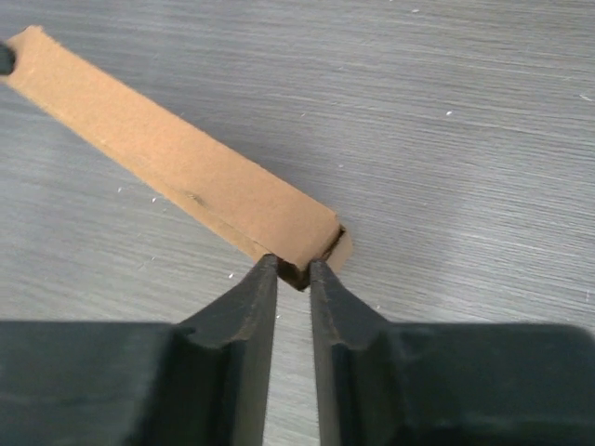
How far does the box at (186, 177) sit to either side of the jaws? I need to move sideways to line up with the box, and the move is 46 millimetres left.
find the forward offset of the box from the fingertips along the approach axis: The approach-axis offset between the TCP and the box is 34 millimetres.
